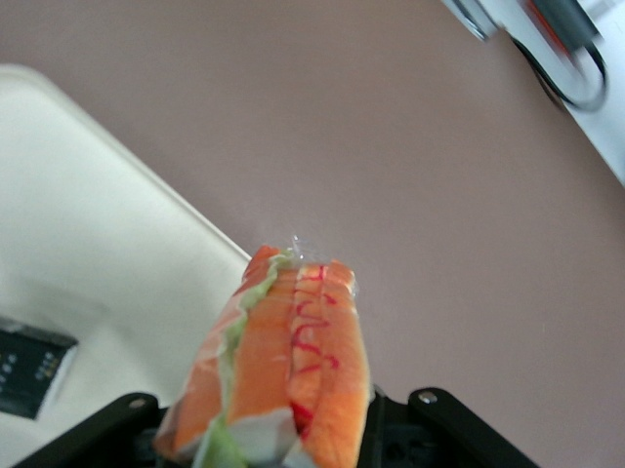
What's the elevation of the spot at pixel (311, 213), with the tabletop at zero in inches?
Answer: 0.0 in
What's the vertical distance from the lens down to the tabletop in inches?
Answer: 13.0 in
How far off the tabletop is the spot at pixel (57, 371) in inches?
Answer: 1.1 in
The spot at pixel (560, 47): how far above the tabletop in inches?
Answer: 1.1 in
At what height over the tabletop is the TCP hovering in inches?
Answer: 6.9 in
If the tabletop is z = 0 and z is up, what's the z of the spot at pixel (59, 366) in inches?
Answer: 1.1 in
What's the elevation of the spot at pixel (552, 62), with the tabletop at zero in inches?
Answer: 0.6 in
